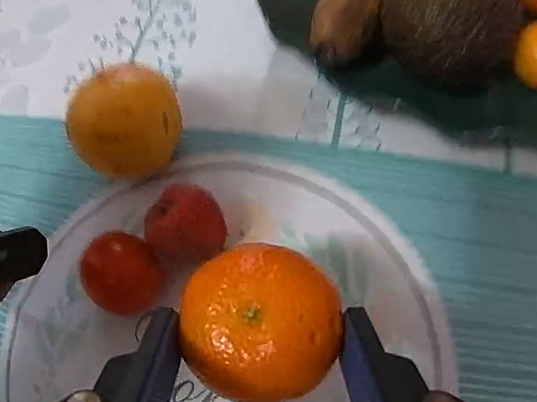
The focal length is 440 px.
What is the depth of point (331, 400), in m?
0.15
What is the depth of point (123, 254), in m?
0.17
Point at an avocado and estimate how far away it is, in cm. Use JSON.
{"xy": [451, 8], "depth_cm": 15.2}
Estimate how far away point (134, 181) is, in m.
0.21
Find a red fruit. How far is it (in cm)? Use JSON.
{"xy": [183, 223], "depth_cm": 16.6}
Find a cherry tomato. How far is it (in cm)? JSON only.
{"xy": [119, 268], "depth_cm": 16.4}
